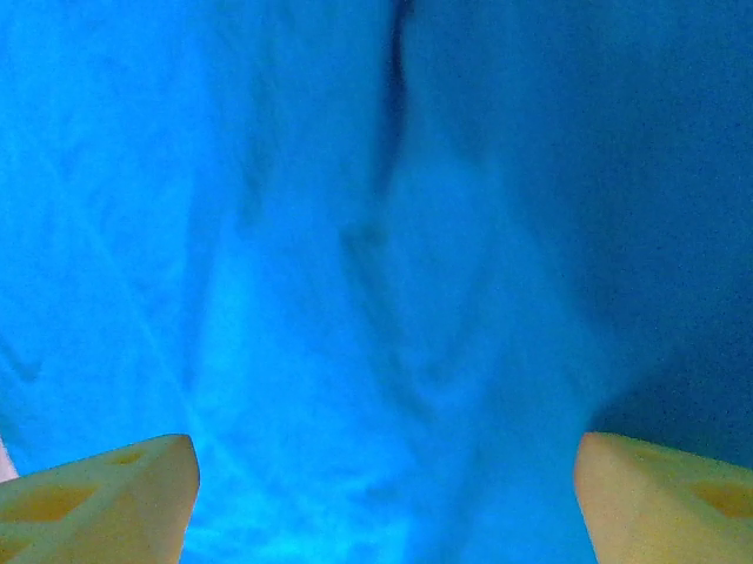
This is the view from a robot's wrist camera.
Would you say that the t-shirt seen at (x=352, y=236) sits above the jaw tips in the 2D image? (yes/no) Yes.
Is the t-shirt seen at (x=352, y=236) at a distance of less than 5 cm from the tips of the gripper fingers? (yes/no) No.
